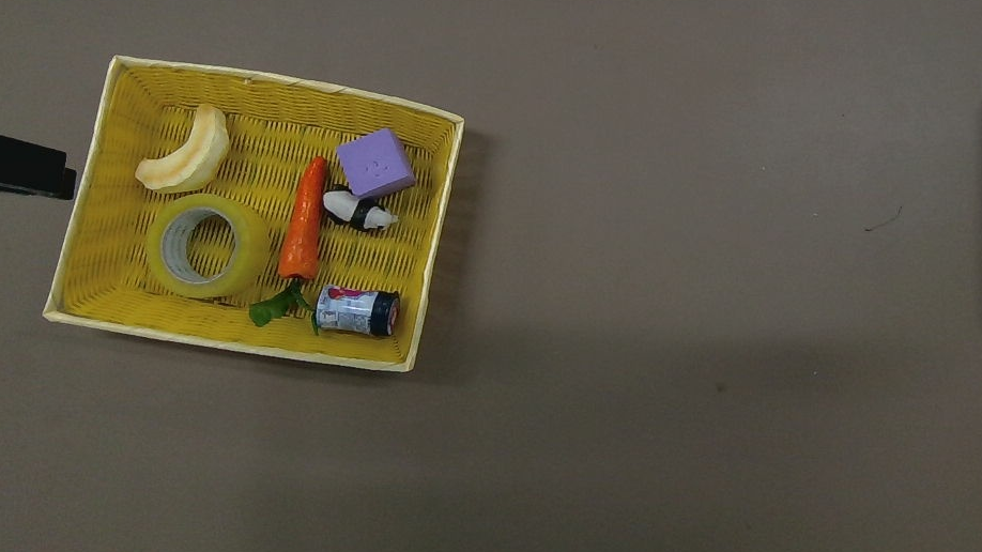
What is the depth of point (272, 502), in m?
0.817
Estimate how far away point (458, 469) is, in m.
0.833
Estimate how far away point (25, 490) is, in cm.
81.8
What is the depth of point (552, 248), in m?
0.868
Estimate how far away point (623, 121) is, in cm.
89.0
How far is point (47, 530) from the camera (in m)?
0.812
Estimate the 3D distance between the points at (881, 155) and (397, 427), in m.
0.657
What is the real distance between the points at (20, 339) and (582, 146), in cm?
68.8
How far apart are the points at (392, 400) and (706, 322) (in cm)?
37.6
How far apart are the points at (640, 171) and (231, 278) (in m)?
0.476
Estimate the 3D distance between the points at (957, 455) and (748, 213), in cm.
36.5
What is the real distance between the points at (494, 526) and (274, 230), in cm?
42.2
